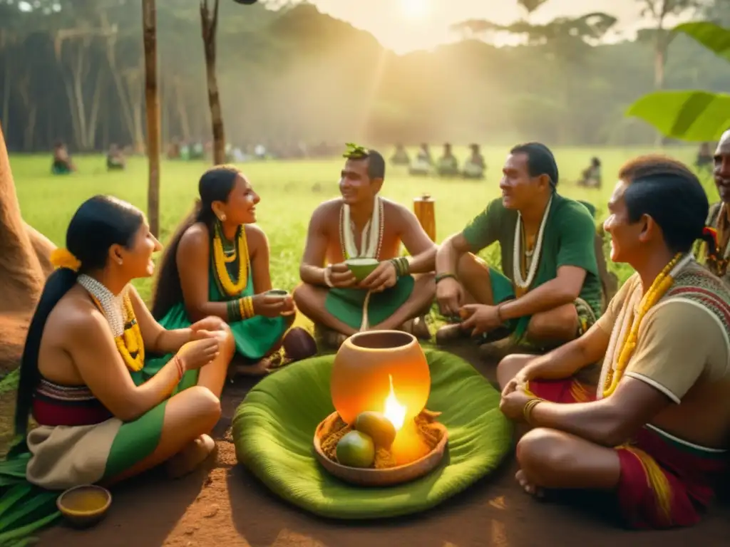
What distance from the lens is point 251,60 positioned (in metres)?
25.0

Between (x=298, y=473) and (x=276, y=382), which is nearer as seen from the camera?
(x=298, y=473)

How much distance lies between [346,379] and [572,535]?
3.67 feet

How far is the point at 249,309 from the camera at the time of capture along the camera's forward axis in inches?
158

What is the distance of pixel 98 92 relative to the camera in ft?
64.1

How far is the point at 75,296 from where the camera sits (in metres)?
2.65

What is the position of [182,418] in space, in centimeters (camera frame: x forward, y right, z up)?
(279, -82, -65)

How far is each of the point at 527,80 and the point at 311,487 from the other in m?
24.4

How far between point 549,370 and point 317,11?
981 inches

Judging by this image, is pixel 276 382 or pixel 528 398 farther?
pixel 276 382

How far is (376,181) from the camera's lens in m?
4.57

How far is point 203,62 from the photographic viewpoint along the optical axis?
72.5 ft

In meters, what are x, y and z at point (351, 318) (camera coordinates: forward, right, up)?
(4.54, -0.10, -0.33)

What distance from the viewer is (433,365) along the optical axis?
371cm

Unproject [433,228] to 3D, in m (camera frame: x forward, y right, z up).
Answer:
(5.78, 0.63, 0.42)

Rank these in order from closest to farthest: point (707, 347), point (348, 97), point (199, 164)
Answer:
point (707, 347) → point (199, 164) → point (348, 97)

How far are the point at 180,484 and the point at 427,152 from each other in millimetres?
14155

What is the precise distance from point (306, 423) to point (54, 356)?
4.35 feet

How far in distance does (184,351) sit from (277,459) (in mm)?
675

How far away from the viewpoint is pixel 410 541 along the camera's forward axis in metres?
2.42

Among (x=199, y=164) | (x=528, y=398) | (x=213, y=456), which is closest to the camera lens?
(x=528, y=398)

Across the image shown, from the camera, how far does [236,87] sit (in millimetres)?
22891

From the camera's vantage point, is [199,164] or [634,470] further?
[199,164]
